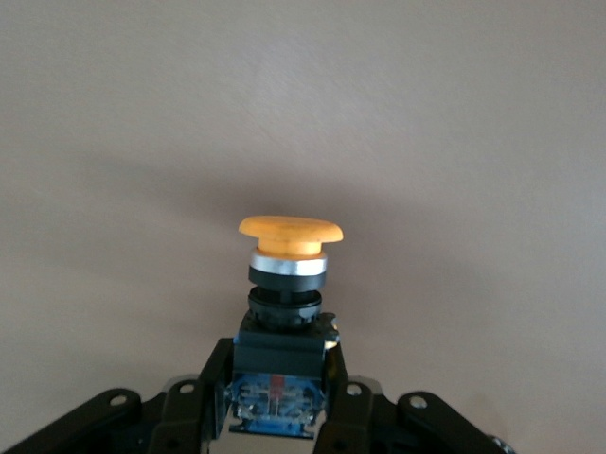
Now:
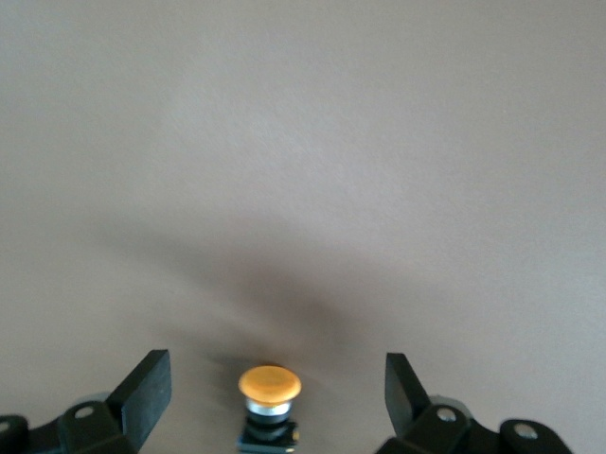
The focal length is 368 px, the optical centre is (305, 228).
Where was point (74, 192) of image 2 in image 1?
[167, 204]
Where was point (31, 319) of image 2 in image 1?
[148, 328]
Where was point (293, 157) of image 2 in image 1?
[386, 139]
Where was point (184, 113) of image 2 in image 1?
[267, 107]
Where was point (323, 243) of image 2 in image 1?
[423, 223]
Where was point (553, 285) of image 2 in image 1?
out of view
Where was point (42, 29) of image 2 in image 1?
[104, 36]
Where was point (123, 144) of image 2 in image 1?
[209, 148]
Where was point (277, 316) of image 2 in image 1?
[383, 297]
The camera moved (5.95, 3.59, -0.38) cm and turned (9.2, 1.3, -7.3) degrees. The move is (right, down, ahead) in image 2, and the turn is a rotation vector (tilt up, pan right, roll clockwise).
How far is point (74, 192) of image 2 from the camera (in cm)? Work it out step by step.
Match in image 1: (167, 204)
Lens distortion: small
With the camera's turn undone = (167, 204) rotated by (-9.2, -1.3, 7.3) degrees = (158, 245)
Shift in x = 158 - 74 = 84 px
Pixels from centre = 158 - 305 = -147 px
Depth = (focal length · move right - pixels from centre · move ahead) / shift = (368 · 5.95 - (-147) · (-0.38)) / 84 = (2189.6 - 55.86) / 84 = 2133.74 / 84 = 25.4 cm
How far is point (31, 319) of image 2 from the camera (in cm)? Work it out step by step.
Match in image 1: (148, 328)
Lens distortion: small
With the camera's turn undone = (148, 328) rotated by (-9.2, -1.3, 7.3) degrees = (113, 373)
Shift in x = 113 - 31 = 82 px
Pixels from centre = 113 - 305 = -192 px
Depth = (focal length · move right - pixels from centre · move ahead) / shift = (368 · 5.95 - (-192) · (-0.38)) / 82 = (2189.6 - 72.96) / 82 = 2116.64 / 82 = 25.8 cm
